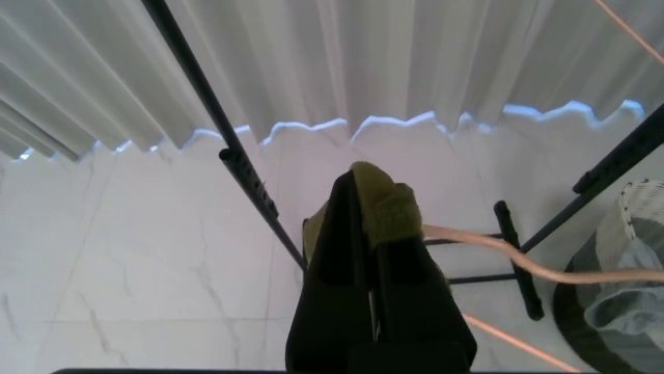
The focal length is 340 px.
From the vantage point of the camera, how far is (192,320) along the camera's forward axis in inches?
45.23

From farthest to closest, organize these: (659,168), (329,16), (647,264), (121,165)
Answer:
(121,165) → (659,168) → (329,16) → (647,264)

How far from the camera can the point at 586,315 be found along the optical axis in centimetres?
71.6

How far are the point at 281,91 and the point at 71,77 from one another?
747mm

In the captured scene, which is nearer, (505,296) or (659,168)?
(505,296)

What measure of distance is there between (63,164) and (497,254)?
1897mm

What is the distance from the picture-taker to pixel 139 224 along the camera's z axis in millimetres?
1358

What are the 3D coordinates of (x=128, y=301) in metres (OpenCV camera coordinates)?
(-0.733, 0.416, 1.205)

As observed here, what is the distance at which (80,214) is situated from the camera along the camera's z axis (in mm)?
1411

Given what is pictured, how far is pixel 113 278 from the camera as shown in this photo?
49.37 inches

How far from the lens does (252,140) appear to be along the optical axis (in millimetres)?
1509

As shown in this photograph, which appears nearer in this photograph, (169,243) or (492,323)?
(492,323)

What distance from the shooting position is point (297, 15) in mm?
1024

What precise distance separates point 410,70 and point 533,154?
60.8cm

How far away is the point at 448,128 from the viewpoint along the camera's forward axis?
1419mm

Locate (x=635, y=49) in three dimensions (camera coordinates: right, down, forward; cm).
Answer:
(102.0, -46.0, 111.7)

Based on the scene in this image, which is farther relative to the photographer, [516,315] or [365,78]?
[365,78]

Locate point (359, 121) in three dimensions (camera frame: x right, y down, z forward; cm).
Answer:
(12.3, -28.0, 142.7)

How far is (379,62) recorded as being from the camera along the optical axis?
120.8cm

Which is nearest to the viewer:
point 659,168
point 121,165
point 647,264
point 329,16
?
point 647,264

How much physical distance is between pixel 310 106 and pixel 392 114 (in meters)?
0.353

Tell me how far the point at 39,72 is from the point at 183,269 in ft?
2.803

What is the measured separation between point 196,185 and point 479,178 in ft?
3.785
